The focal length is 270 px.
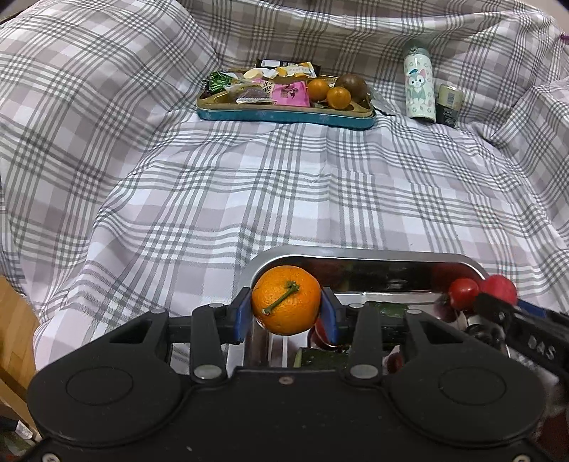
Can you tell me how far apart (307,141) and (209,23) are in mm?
389

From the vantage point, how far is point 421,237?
25.9 centimetres

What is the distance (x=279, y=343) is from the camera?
202 millimetres

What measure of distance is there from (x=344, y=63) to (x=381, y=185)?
37.7cm

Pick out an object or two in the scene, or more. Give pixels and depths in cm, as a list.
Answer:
- orange (286, 300): 13.1 cm
- blue tray (285, 116): 38.9 cm

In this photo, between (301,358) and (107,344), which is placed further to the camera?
(301,358)

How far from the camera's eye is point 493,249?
25.4 cm

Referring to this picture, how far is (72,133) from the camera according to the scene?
0.24m

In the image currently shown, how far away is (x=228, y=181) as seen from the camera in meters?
0.29

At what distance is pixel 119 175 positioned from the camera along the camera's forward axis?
0.33 metres

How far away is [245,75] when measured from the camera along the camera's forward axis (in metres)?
0.44

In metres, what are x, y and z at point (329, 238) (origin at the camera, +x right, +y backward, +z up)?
(0.041, -0.252, -0.007)

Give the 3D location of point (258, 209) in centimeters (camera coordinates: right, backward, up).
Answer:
(-2.8, -26.5, 2.2)

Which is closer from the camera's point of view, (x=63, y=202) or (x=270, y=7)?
(x=63, y=202)

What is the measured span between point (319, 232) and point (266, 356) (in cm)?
12.7

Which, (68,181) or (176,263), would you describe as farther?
(68,181)

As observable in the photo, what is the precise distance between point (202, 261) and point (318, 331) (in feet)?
0.38

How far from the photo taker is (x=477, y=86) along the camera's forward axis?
16.15 inches
